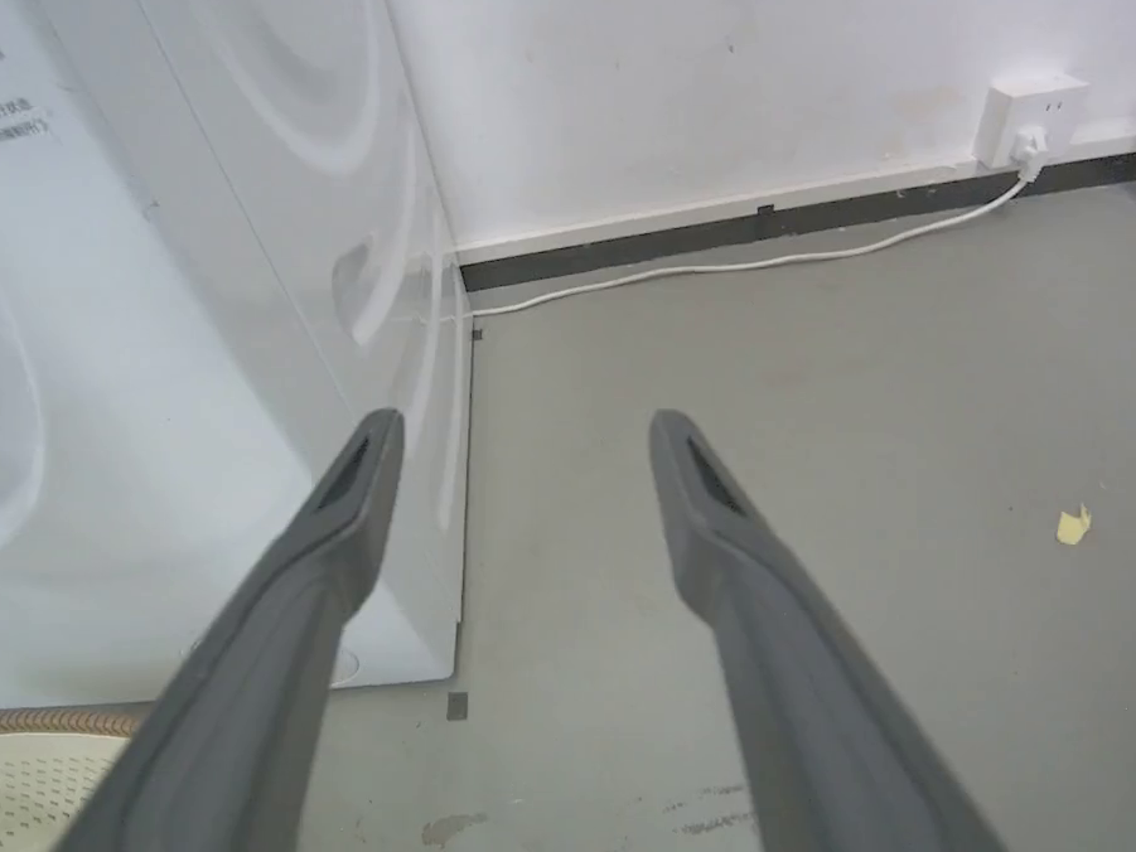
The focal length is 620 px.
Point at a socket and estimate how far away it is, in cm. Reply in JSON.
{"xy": [1031, 100], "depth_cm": 66.4}
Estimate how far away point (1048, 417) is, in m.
0.548
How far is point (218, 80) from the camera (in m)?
0.245
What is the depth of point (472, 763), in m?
0.448
